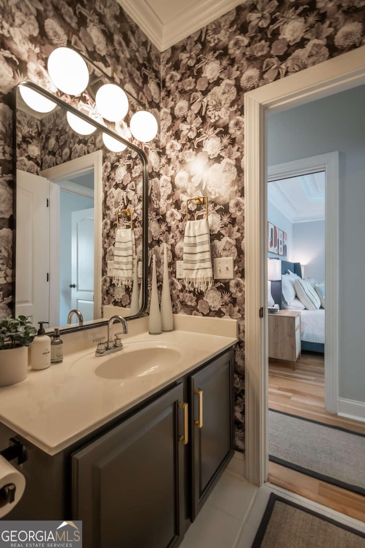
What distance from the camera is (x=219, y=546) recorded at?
3.78 feet

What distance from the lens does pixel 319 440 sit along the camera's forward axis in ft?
6.14

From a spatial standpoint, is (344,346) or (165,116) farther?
(344,346)

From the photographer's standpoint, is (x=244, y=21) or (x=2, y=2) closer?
(x=2, y=2)

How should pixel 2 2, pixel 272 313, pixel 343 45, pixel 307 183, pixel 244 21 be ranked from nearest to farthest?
1. pixel 2 2
2. pixel 343 45
3. pixel 244 21
4. pixel 272 313
5. pixel 307 183

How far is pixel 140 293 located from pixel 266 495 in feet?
4.31

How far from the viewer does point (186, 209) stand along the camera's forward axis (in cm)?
170

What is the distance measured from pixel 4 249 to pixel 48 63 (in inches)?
32.7

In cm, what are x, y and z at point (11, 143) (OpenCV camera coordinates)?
(-69, -52, 107)

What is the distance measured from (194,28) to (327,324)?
2379 mm

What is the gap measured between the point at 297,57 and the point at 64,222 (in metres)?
1.42

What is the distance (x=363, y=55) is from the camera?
47.1 inches

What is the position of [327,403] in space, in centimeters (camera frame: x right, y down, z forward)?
(122, 110, 225)

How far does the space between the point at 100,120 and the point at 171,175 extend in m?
0.54

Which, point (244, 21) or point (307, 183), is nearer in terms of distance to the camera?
point (244, 21)

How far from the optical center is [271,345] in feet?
10.8

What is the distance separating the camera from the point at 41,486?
66 cm

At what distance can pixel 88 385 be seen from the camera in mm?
898

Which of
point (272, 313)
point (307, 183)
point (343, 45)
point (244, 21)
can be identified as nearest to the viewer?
point (343, 45)

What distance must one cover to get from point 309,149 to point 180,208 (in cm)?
146

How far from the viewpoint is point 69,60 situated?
3.90 ft

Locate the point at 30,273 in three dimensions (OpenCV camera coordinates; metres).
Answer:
(-0.65, 0.00, 1.13)

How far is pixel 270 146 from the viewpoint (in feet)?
8.11
